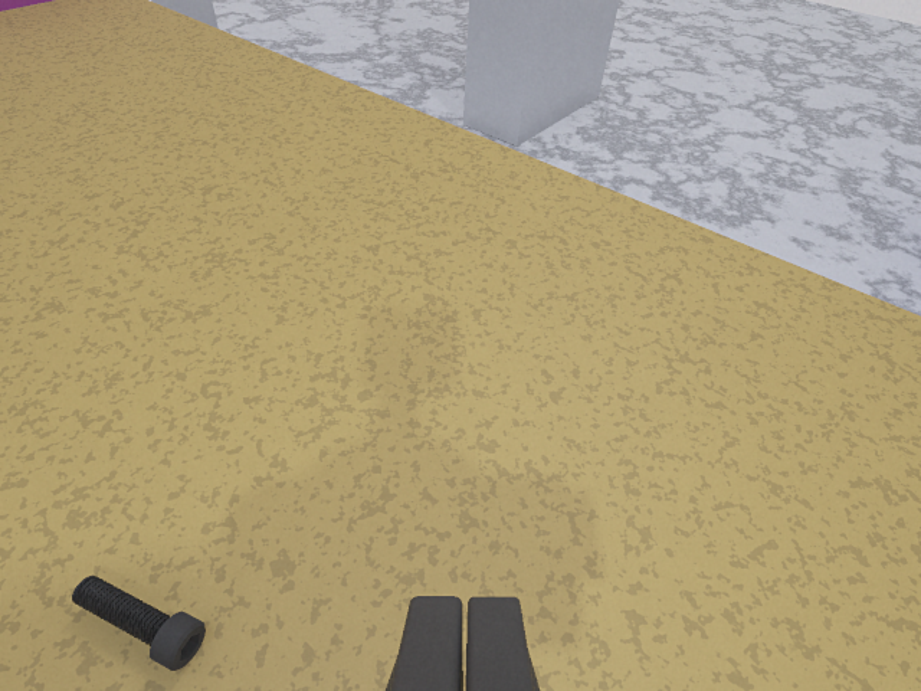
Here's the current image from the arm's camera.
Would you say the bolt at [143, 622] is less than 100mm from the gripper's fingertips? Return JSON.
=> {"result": false}
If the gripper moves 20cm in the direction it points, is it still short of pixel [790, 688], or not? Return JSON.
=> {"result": false}
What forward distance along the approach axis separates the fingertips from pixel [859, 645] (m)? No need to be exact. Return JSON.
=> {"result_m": 0.14}
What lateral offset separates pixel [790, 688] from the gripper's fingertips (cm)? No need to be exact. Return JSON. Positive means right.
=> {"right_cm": 13}
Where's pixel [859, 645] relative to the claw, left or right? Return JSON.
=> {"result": "right"}
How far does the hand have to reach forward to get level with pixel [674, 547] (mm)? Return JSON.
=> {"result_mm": 165}
